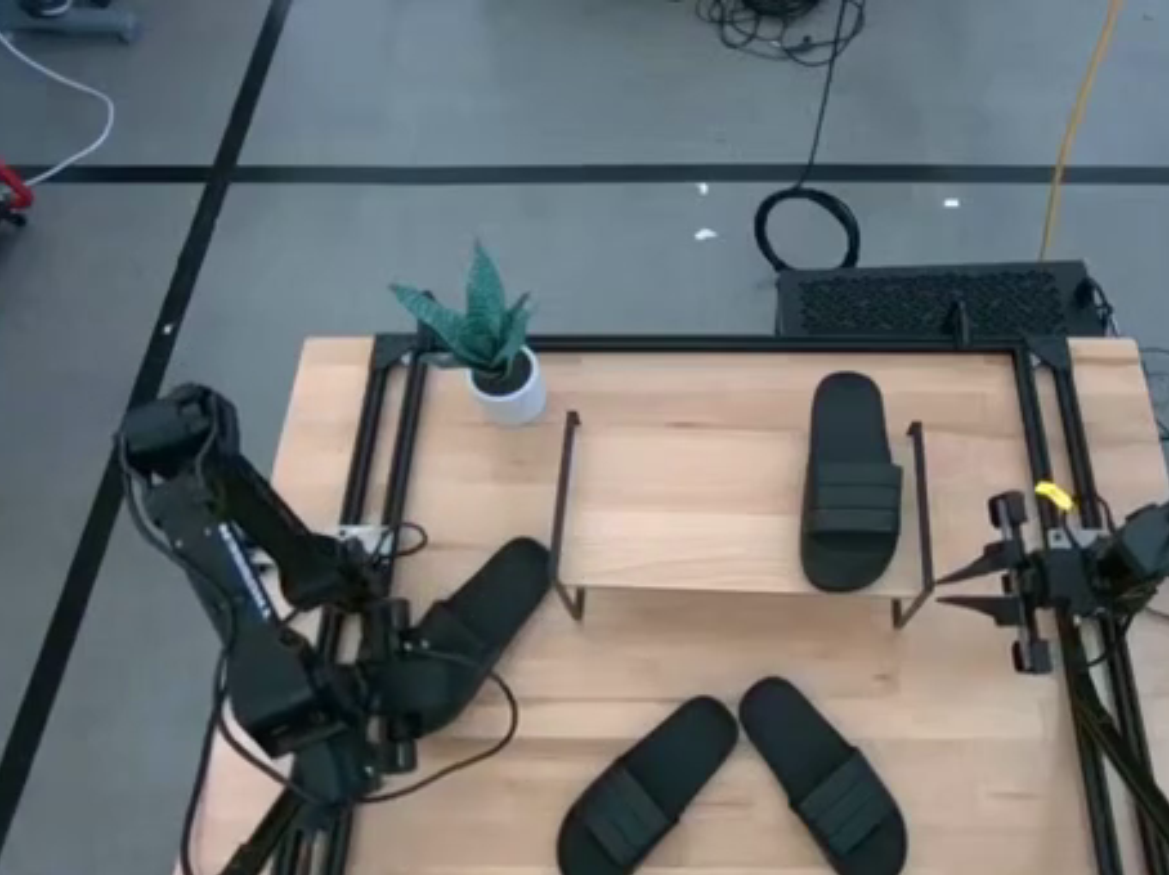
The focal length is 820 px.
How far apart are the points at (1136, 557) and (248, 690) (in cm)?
78.0
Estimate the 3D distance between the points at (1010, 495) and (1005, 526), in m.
0.038
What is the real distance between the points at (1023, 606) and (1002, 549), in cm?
6.1
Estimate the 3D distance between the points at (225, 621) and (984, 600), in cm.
68.6
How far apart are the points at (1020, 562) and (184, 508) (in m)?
0.749
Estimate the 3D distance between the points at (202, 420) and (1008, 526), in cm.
75.7
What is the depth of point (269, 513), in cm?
81.1
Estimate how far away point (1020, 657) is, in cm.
83.3
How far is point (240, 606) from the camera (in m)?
0.683
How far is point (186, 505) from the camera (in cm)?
66.2
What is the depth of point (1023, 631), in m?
0.810
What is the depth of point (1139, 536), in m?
0.735
